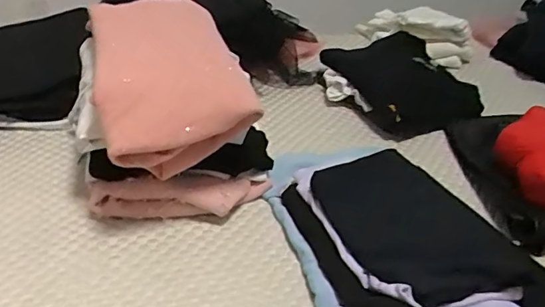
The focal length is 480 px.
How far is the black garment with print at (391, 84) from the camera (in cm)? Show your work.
Edge pixels: (319, 55), (483, 108)
Actual size ~ 37.3 cm
Size in the image = sqrt((483 - 319)**2 + (108 - 55)**2) = 172 px
Depth = focal length * actual size / size in the image = 480 * 37.3 / 172 = 104.1 cm
